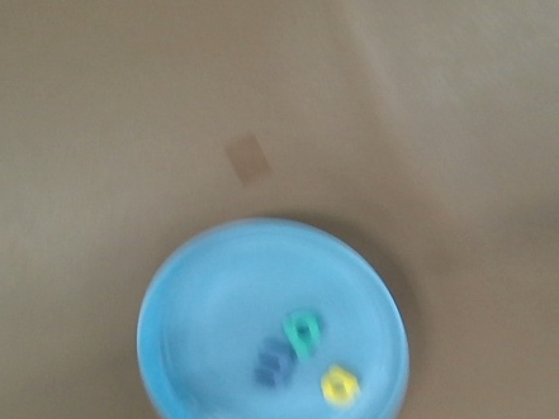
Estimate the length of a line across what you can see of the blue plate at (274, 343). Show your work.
True span ≈ 19.6 cm
Edges: (138, 348), (407, 348)
Span in the image = 407 − 138 = 269 px
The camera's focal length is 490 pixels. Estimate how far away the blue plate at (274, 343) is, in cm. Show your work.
Depth = focal length × true span ÷ span in the image = 490 × 19.6 ÷ 269 = 35.7 cm
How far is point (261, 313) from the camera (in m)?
0.366
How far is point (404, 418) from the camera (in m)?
0.382
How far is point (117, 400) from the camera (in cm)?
40.4
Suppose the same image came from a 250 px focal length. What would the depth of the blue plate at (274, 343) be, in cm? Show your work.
Depth = focal length × true span ÷ span in the image = 250 × 19.6 ÷ 269 = 18.2 cm
